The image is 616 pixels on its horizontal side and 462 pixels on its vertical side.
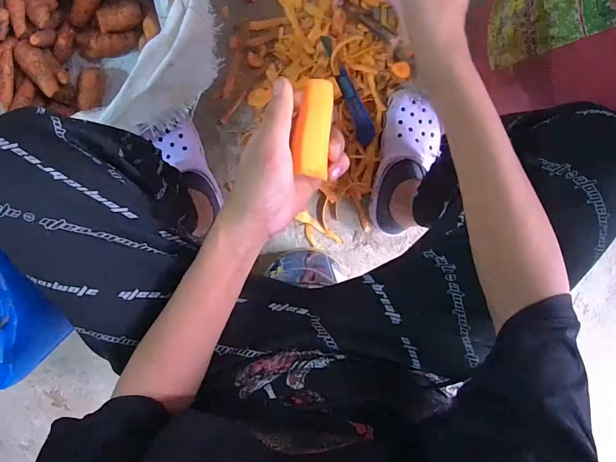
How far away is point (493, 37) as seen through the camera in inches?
20.14

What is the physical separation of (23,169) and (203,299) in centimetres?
17.6

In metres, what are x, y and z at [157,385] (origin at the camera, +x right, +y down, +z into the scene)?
(-0.122, 0.132, 0.308)

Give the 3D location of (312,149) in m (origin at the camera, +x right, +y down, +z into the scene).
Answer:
(0.004, -0.060, 0.299)

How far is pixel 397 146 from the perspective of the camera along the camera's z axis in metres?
0.64

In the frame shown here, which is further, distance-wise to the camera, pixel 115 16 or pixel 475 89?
pixel 115 16

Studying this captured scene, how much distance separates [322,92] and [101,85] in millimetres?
507

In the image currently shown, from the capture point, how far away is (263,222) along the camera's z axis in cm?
31.6

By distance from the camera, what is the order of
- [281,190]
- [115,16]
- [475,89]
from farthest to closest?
[115,16] > [281,190] > [475,89]

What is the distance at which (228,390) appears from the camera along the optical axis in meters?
0.35

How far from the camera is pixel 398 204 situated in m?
0.63

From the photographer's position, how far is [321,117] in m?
0.30

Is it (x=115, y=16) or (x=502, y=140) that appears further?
(x=115, y=16)

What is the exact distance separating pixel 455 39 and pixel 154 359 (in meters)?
0.34

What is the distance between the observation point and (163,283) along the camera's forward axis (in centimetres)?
33.8

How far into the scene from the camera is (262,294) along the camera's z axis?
39.6 centimetres

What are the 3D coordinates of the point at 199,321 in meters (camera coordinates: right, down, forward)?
(-0.086, 0.075, 0.317)

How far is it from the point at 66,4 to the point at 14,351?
1.950 feet

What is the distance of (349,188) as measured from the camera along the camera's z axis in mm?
700

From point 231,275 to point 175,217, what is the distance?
205 millimetres

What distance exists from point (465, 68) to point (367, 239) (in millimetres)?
498

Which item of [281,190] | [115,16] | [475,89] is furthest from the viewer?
[115,16]
